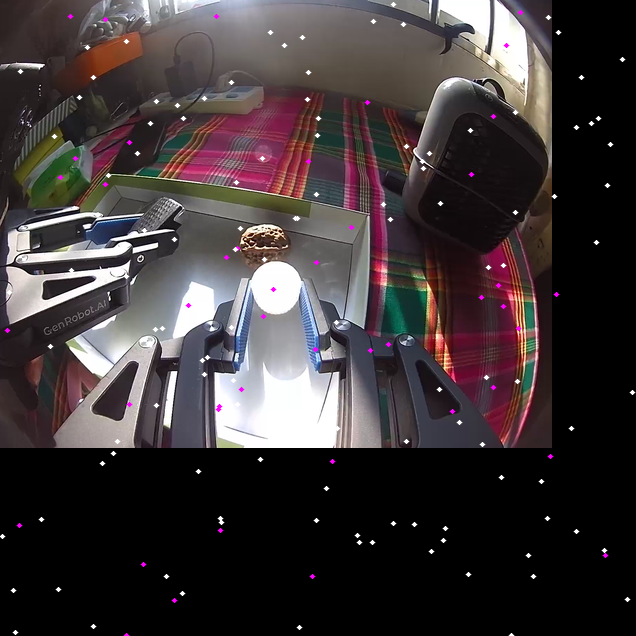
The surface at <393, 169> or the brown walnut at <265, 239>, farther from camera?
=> Farther: the surface at <393, 169>
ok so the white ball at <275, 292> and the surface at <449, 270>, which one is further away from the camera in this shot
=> The surface at <449, 270> is the more distant one.
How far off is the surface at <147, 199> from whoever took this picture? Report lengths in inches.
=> It's roughly 7.1 inches from the lens.
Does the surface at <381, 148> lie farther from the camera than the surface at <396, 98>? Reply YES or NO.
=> NO
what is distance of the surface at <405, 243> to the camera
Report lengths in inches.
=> About 6.0 inches from the camera.
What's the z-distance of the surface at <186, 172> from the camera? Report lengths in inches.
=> That's 8.3 inches.
